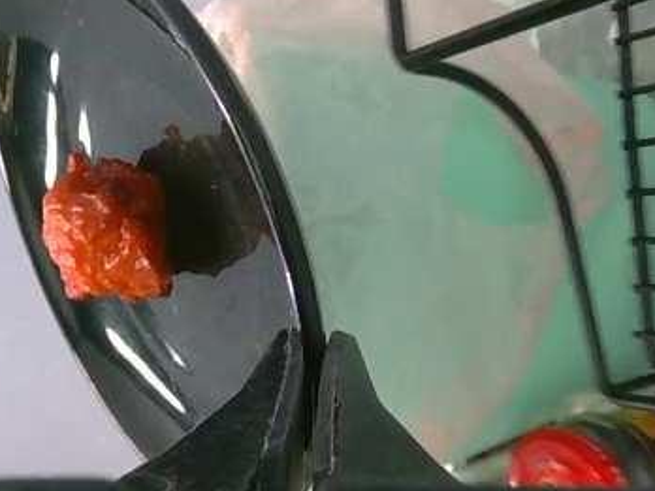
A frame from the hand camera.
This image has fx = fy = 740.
If I'm looking through this camera, how far away is the surface at (300,68), in centimeters? Roughly is fine.
Roughly 23 centimeters.

How much distance lies between the surface at (219,463) and the glossy round black plate at (59,68), point to point, in centimeters? Roughly is fine.
Roughly 15 centimeters.

Of the glossy round black plate at (59,68) and the surface at (633,476), which is a longer way from the camera?
The surface at (633,476).

Would you say the surface at (497,134) lies more than 13 centimeters from where the camera is? Yes or no?
Yes.

Camera-to-surface at (187,422) range, in centimeters? Roughly is fine.
Roughly 21 centimeters.

Can you tell how far the surface at (219,463) is from the camera, in centimeters? Roughly is fine.
Roughly 8 centimeters.

Less than 9.8 centimeters between the lens and the surface at (102,286)? Yes or no?
No.

